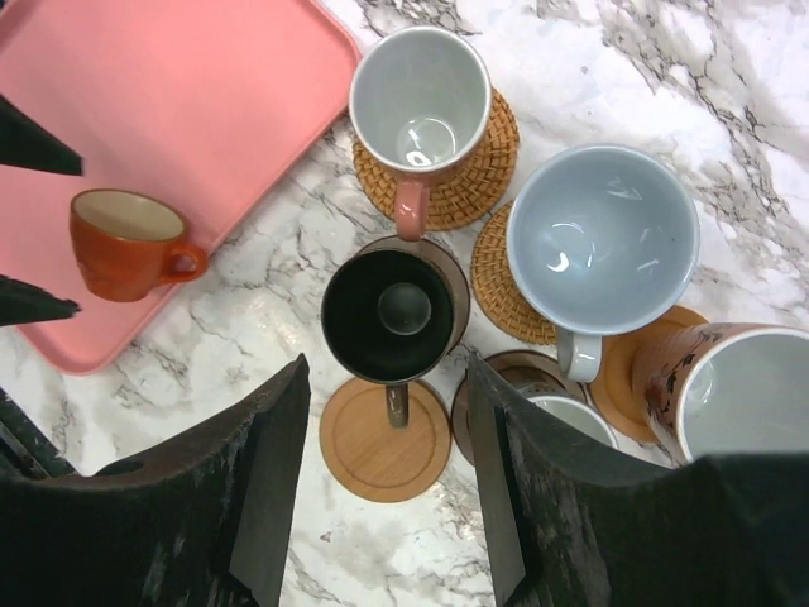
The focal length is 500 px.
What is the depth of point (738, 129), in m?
0.312
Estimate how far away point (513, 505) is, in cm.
8.6
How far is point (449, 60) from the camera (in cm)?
24.1
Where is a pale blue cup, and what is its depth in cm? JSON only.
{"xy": [602, 237], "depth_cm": 27.3}
